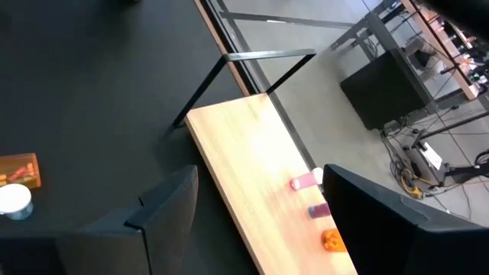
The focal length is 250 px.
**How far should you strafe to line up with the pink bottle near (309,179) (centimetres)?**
The sideways correction needed to align the end effector with the pink bottle near (309,179) is 9.9 centimeters to the right.

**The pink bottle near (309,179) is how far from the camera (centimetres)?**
Relative to the camera, the pink bottle near (309,179) sits at a depth of 41.5 centimeters.

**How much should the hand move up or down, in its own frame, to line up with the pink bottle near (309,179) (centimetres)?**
The TCP, moving up or down in the tool frame to center on the pink bottle near (309,179), needs to go 15.9 centimeters down.

